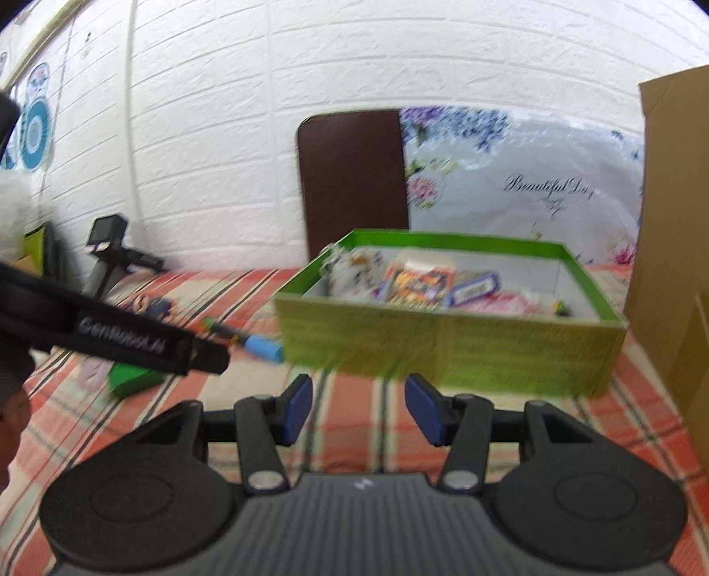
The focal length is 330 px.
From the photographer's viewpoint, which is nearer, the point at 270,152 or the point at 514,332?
the point at 514,332

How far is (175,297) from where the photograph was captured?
45.5cm

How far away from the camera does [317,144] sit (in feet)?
1.560

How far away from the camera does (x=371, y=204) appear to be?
50.0 cm

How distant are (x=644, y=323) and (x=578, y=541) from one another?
33.8 centimetres

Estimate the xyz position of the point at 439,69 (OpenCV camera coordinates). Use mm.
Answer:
(121, -372, 418)

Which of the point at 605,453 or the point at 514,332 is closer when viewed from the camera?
the point at 605,453

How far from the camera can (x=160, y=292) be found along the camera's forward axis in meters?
0.476

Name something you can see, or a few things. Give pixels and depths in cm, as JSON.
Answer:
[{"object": "green box", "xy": [448, 350], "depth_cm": 23.1}]

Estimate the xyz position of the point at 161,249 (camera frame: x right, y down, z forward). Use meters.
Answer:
(-0.423, -0.114, 0.593)

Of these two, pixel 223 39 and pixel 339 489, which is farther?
pixel 223 39

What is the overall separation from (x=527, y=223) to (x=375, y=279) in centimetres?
31.3

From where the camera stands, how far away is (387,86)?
0.440m

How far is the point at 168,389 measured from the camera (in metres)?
0.260

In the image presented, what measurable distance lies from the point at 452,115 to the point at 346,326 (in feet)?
1.255

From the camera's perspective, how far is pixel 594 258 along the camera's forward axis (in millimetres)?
484

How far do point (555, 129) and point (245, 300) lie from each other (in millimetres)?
548

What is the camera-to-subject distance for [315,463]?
187 millimetres
